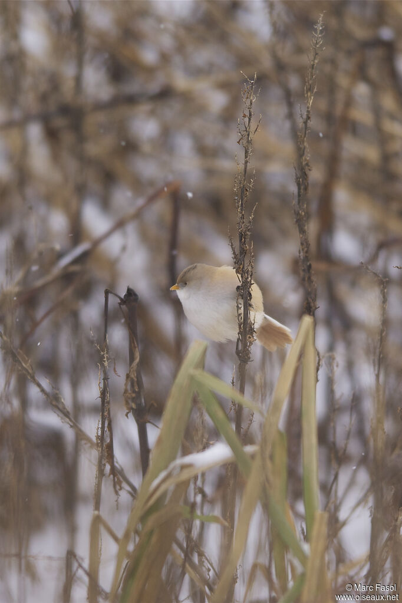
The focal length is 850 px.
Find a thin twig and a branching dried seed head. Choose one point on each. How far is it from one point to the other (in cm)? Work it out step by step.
Thin twig: pixel (303, 177), depth ≈ 59.3 cm
Branching dried seed head: pixel (243, 228), depth ≈ 58.3 cm
Gap in the image plane ≈ 5.6 cm
Depth gap = 59.3 − 58.3 = 1.0 cm
Straight-line distance = √(gap in the image plane² + depth gap²) = √(5.6² + 1.0²) = 5.7 cm
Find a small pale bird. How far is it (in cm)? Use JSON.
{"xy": [221, 307], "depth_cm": 68.6}
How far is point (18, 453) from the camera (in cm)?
77.6
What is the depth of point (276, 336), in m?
0.763
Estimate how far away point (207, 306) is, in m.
0.686
